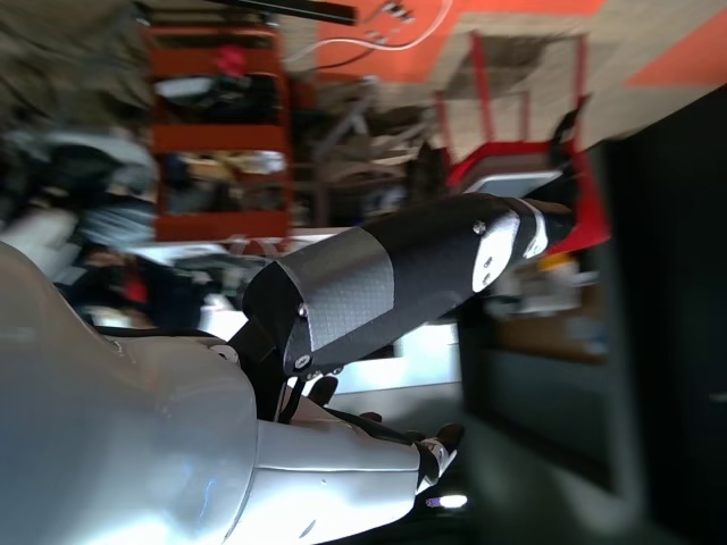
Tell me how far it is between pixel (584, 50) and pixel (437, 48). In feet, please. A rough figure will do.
2
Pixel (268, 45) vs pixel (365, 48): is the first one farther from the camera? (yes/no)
no
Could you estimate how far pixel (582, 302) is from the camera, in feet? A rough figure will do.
11
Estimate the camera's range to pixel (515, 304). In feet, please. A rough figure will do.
14
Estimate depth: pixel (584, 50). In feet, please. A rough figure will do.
6
